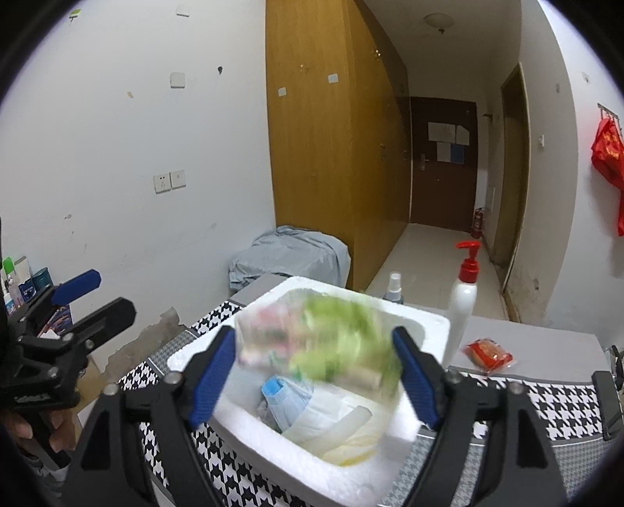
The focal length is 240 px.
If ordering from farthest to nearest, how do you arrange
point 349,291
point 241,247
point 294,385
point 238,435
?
point 241,247 > point 349,291 > point 294,385 > point 238,435

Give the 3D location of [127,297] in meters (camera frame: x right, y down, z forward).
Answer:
(-0.831, 0.143, 0.832)

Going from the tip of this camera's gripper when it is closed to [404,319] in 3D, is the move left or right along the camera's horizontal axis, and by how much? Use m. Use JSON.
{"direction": "right", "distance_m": 0.080}

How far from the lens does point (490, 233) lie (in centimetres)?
233.6

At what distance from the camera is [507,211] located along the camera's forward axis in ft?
6.088

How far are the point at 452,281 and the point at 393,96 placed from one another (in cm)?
192.8

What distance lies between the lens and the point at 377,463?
0.285ft

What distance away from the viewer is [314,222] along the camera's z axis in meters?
1.532

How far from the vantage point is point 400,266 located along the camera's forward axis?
228.1 centimetres

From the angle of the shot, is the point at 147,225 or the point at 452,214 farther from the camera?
the point at 452,214

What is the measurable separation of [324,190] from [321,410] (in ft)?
4.373

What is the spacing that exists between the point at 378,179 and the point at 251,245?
43.23 inches

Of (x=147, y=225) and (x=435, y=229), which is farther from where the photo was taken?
(x=435, y=229)

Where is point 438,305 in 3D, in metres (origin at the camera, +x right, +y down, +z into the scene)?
(0.979, 0.307, 1.654)

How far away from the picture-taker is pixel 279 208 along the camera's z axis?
1.627 metres

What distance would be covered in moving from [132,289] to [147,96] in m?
0.884

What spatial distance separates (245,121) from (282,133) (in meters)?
0.266

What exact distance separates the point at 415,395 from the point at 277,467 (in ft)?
0.270

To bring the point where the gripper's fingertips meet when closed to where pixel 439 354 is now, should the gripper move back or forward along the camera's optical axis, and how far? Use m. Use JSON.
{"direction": "forward", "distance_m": 0.021}

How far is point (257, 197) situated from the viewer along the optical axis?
4.819 ft

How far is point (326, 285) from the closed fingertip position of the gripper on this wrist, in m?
0.127

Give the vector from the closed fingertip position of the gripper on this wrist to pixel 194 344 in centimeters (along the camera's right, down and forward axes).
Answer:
(-10.0, 2.9, 4.5)

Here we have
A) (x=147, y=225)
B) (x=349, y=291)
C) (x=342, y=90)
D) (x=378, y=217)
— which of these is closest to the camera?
(x=349, y=291)

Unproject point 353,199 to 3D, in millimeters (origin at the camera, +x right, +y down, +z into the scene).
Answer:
(238, -388, 1345)

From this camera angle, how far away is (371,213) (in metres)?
1.687

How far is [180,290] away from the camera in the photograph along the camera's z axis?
1090 mm

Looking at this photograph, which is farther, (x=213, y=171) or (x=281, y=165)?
(x=281, y=165)
